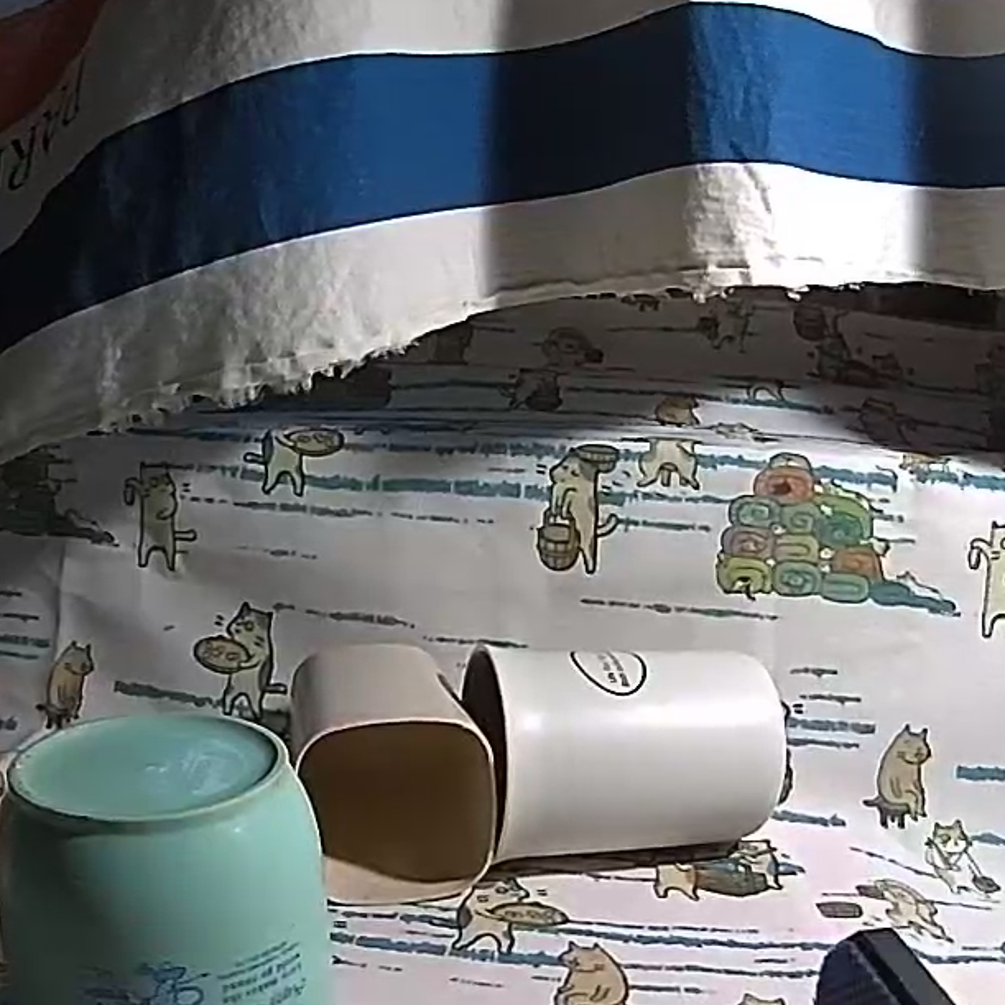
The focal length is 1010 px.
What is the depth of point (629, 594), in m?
0.425
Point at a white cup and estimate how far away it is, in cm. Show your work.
Position in the image: (624, 752)
Opposite edges: (619, 653), (633, 853)
Apparent size = √((633 - 619)² + (853 - 653)²) = 200 px
Real size ≈ 7.3 cm
Depth = focal length × real size / apparent size = 1010 × 7.3 / 200 = 36.9 cm
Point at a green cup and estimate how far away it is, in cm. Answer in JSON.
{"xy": [157, 864], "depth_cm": 20.9}
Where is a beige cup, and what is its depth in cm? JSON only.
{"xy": [395, 767], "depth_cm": 38.2}
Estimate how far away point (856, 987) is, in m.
0.097
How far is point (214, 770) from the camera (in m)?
0.238
